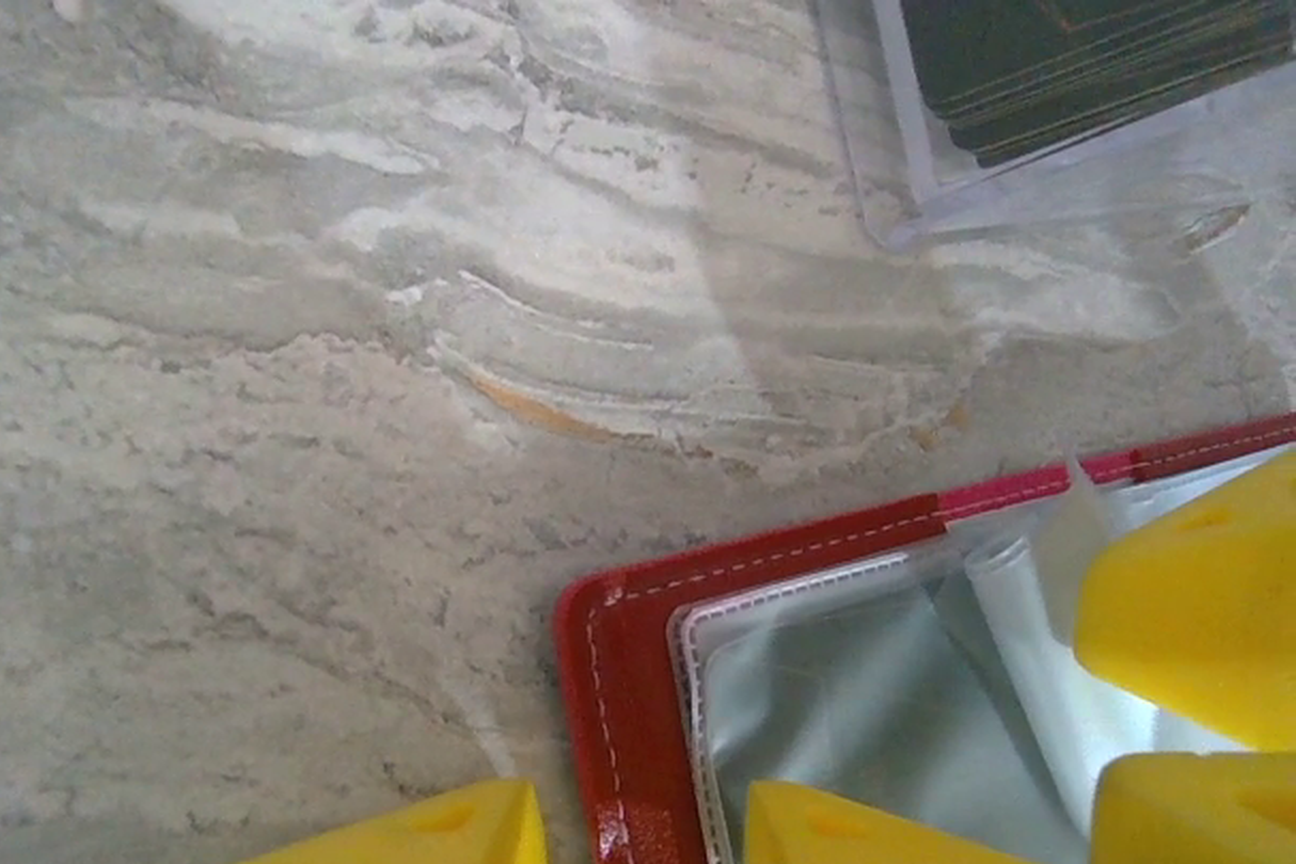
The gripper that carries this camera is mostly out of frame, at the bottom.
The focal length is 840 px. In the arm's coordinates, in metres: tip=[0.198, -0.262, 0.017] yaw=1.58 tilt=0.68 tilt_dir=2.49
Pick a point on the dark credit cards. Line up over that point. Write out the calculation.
Dark credit cards: pixel (1062, 54)
Spot straight below the gripper: (632, 826)
Offset right in the picture ~ 0.049 m
Offset up in the picture ~ 0.092 m
Picture right, in the arm's axes = (cos(yaw), sin(yaw)) = (cos(1.58), sin(1.58)) = (-0.009, 1.000)
Picture up, in the arm's axes = (-sin(yaw), cos(yaw)) = (-1.000, -0.009)
Move = offset right * picture right + offset up * picture up = 0.049 * (-0.009, 1.000) + 0.092 * (-1.000, -0.009) = (-0.092, 0.048) m
Target = tip + move = (0.198, -0.262) + (-0.092, 0.048) = (0.106, -0.214) m
Length of the move = sqrt((-0.092)**2 + 0.048**2) = 0.104 m
Lined up before the move (within 0.02 m)? 0.104 >= 0.02, so no
